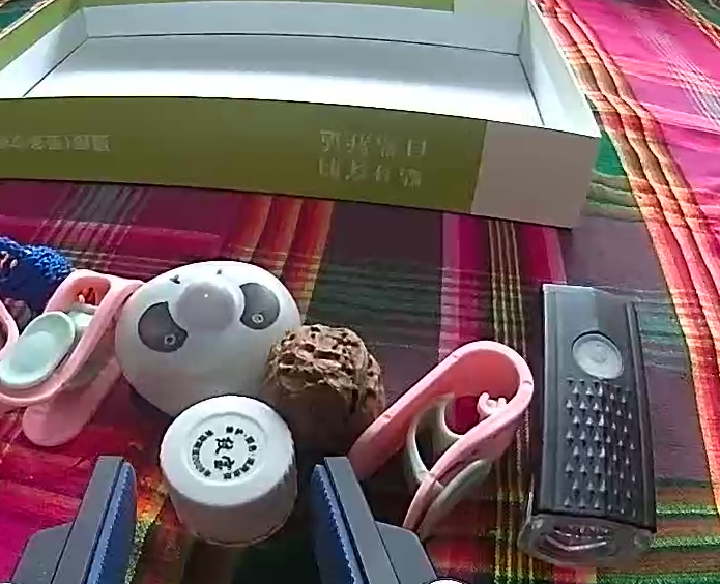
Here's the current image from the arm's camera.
Who is nearer to the camera, the open green cardboard box near 263,141 or the white round cap near 229,467? -> white round cap
Distance of the surface at 583,132 from the lens, in centimeters? -> 18.5
How far into the scene is the surface at 353,83, counting from the camera, in centimeters? -> 27.5
Next, the distance between the white round cap near 229,467 and the open green cardboard box near 263,141. I need it in centimeters. -> 11.4
Which of the two, the surface at 133,581 or the surface at 570,321, is further from the camera? -> surface at 570,321
